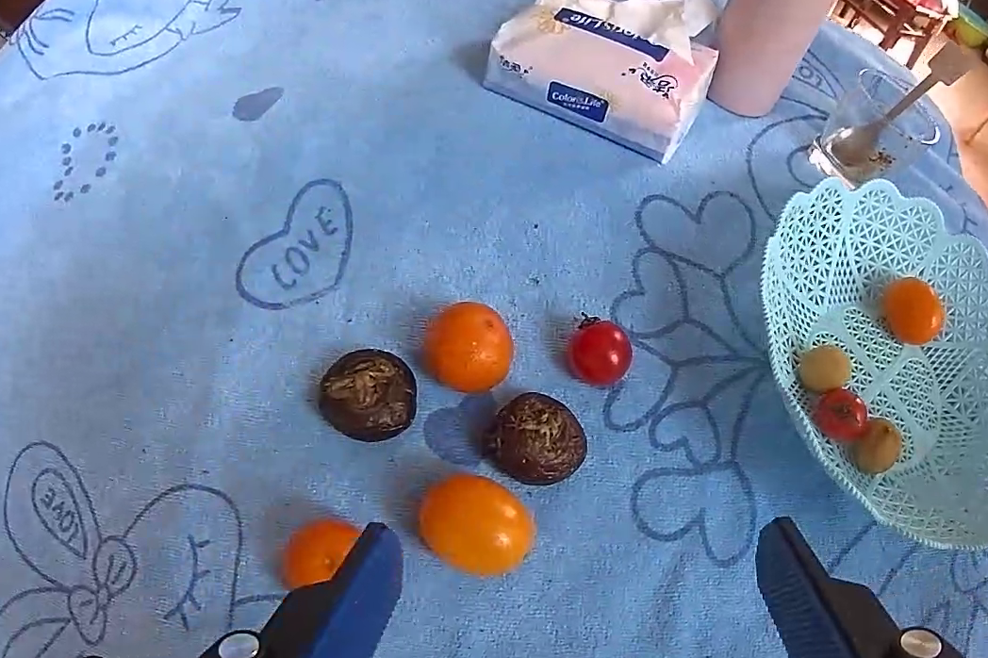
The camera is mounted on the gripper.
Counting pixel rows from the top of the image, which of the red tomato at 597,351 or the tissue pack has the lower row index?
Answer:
the tissue pack
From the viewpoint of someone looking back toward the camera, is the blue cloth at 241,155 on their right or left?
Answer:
right
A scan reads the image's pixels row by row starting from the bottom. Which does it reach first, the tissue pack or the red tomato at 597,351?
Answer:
the red tomato
